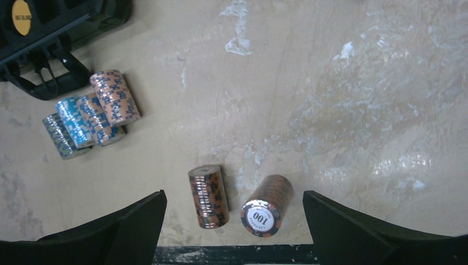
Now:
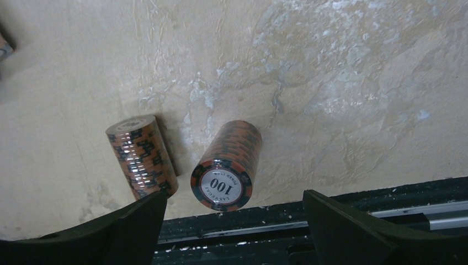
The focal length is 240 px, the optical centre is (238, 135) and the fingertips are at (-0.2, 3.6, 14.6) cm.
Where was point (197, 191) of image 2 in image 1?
[244, 220]
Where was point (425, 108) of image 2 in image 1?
[420, 179]
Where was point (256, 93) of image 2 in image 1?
[290, 156]
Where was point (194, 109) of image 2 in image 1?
[246, 163]
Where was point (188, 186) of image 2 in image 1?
[236, 219]
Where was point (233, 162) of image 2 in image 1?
[270, 203]
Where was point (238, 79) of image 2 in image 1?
[278, 146]
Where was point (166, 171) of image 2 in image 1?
[223, 206]
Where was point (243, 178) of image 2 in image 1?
[275, 214]
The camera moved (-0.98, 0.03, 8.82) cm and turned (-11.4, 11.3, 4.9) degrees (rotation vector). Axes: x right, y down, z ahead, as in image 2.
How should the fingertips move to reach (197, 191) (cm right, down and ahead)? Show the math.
In image 1: (244, 220)
Lens distortion: small
Corrected for the turn = (244, 220) rotated by (11.4, -11.3, -4.9) degrees = (202, 171)
Disparity in y = 171 - 191 = -20 px
Pixels from centre = 171 - 135 = 36 px
Depth = (focal length * move down - pixels from centre * move ahead) / disparity = (240 * 0.03 - 36 * 8.82) / (-20) = (7.2 - 317.52) / (-20) = -310.32 / (-20) = 15.5 cm
Right of the camera = (x - centre x) * depth / focal length = (197 - 238) * 15.5 / 240 = -2.6 cm
Down from the camera = (y - centre y) * depth / focal length = (191 - 135) * 15.5 / 240 = 3.6 cm
From the fingertips = (right, down, depth) - fingertips = (-2.6, 3.6, 15.5) - (-0.2, 3.6, 14.6) = (-2.4, 0.0, 0.9) cm
If I closed now, would that point be between the fingertips? maybe
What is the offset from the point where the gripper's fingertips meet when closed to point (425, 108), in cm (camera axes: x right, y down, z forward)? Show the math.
In image 1: (420, 179)
Lens distortion: small
Corrected for the turn = (420, 179) rotated by (11.4, -11.3, -4.9) degrees = (354, 117)
Disparity in x = 354 - 425 = -71 px
Pixels from centre = 354 - 238 = 116 px
Depth = (focal length * move right - pixels from centre * move ahead) / disparity = (240 * (-0.98) - 116 * 8.82) / (-71) = (-235.2 - 1023.12) / (-71) = -1258.32 / (-71) = 17.7 cm
Right of the camera ~ 14.0 cm
Down from the camera ~ -2.0 cm
From the fingertips = (right, down, depth) - fingertips = (14.0, -2.0, 17.7) - (-0.2, 3.6, 14.6) = (14.2, -5.6, 3.1) cm
If I closed now, would that point be between the fingertips? no
